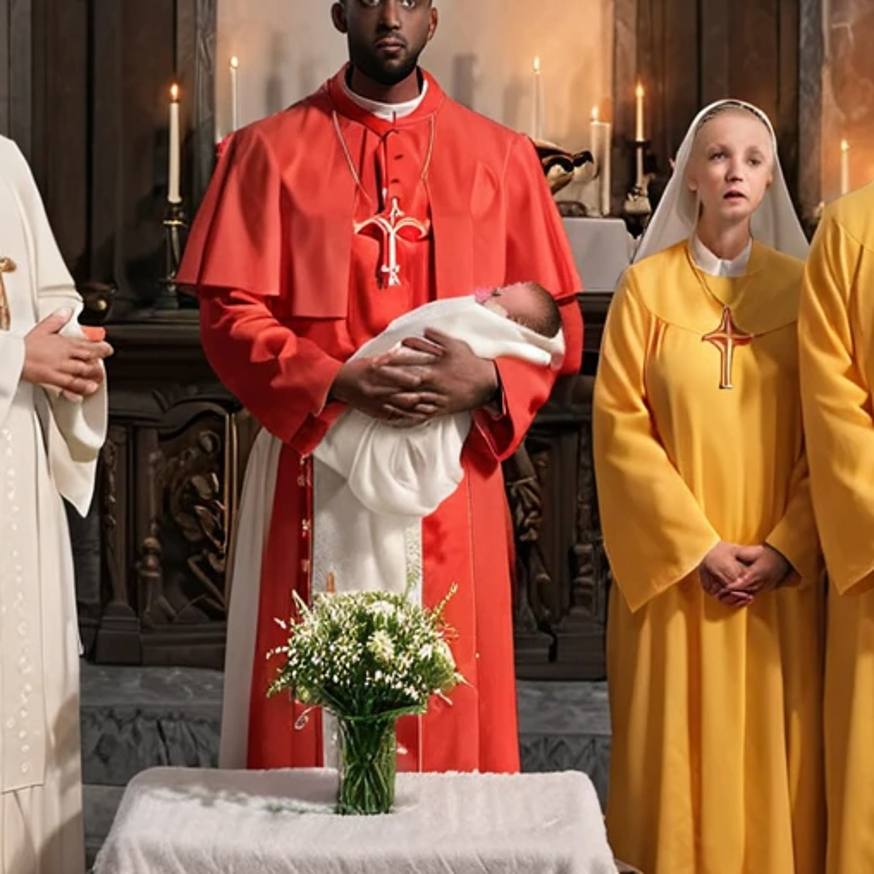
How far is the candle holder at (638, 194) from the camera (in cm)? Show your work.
Opposite edges: (648, 142), (632, 238)
Real size ≈ 37.2 cm
Apparent size = √((648 - 632)² + (238 - 142)²) = 97 px
Focal length ≈ 1970 px
Depth = focal length · real size / apparent size = 1970 · 37.2 / 97 = 755.5 cm
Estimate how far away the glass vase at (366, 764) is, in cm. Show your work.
Opposite edges: (367, 715), (366, 815)
Real size ≈ 17.4 cm
Apparent size = √((367 - 366)² + (815 - 715)²) = 100 px
Depth = focal length · real size / apparent size = 1970 · 17.4 / 100 = 342.8 cm
